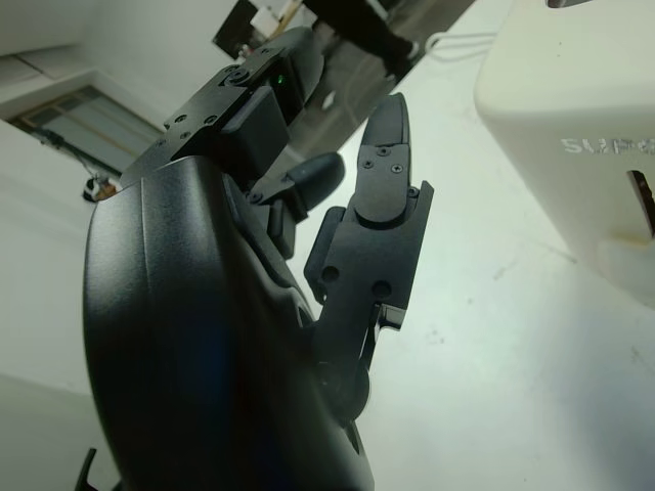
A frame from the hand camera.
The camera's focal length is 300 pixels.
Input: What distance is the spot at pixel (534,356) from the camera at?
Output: Approximately 18.4 centimetres.
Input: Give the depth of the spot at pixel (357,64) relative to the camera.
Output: It's roughly 219.1 centimetres from the lens.
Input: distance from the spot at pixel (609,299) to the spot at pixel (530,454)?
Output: roughly 9.8 centimetres
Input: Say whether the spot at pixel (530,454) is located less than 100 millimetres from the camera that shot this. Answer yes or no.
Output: No
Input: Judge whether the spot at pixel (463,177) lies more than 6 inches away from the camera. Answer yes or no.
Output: Yes
